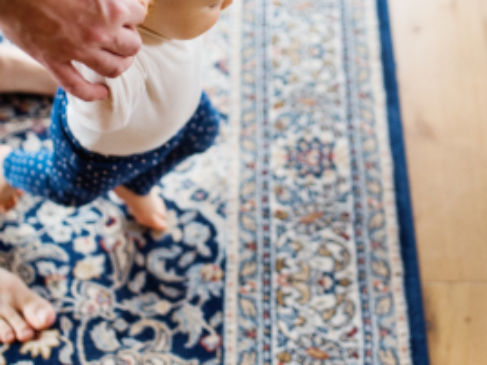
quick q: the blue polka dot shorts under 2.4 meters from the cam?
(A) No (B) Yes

(B)

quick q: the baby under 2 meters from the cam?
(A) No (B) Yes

(B)

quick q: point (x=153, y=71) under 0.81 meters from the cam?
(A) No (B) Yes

(A)

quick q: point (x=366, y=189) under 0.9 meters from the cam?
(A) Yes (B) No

(B)

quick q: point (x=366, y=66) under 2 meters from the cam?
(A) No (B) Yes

(B)

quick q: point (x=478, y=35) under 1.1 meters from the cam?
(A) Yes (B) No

(B)

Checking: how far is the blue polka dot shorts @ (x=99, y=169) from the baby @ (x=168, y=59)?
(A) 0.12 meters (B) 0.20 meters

(B)

